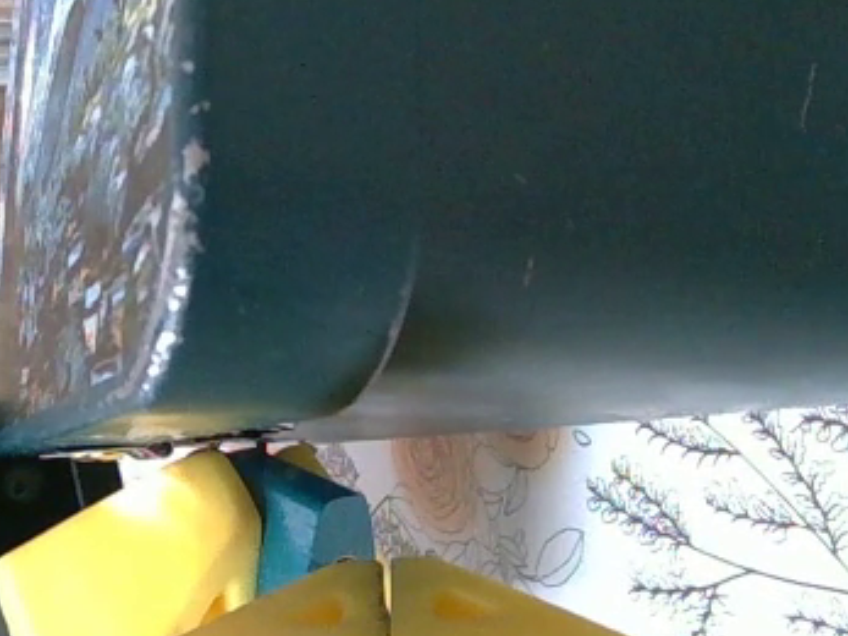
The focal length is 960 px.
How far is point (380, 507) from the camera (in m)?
0.255
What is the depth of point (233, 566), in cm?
12.0
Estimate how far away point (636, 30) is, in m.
0.071
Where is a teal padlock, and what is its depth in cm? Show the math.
Location: (311, 517)
Endpoints: (261, 522), (365, 502)
Apparent size = sqrt((365 - 261)**2 + (522 - 502)**2) = 106 px
Physical size ~ 1.4 cm
Distance = focal length * physical size / apparent size = 960 * 1.4 / 106 = 12.7 cm
